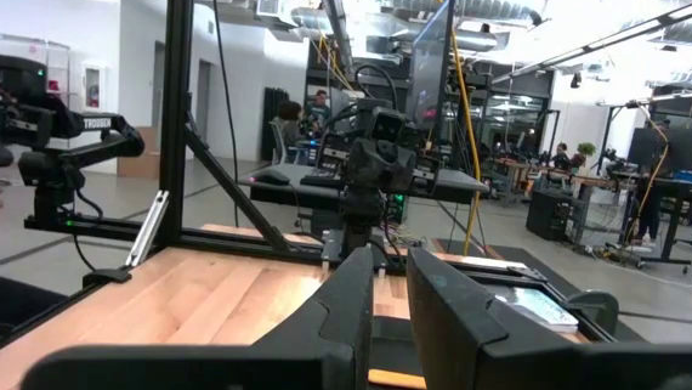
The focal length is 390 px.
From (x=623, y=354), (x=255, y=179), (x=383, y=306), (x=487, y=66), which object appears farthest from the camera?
(x=487, y=66)

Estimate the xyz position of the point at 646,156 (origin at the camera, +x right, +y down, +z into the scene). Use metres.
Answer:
(3.176, -0.410, 4.015)

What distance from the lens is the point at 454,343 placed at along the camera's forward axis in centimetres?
6.7

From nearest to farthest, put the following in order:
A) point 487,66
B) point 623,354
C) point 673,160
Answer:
1. point 623,354
2. point 673,160
3. point 487,66

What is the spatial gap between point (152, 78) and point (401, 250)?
5.322 metres

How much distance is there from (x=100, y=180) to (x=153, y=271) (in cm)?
487.5

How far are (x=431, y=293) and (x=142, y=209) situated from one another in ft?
13.689

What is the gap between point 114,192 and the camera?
4.266m

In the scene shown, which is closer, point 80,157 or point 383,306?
point 383,306

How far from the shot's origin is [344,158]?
1.928ft

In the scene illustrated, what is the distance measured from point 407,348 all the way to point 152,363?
1.700 ft

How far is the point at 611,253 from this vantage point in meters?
4.044

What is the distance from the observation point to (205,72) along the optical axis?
537.7 centimetres

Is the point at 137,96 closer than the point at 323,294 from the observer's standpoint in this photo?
No

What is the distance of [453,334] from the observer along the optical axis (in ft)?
0.220

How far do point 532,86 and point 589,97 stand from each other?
2.431ft

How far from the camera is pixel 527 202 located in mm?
5343

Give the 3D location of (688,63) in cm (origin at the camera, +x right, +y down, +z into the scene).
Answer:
(427.4, -163.3, 471.5)

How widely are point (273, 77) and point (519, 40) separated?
3292 mm

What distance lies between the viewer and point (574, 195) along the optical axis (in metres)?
4.680

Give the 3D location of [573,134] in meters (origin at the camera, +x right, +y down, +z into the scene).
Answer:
(3.077, -0.819, 5.180)

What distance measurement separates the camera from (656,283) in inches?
136.04

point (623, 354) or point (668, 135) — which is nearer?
point (623, 354)
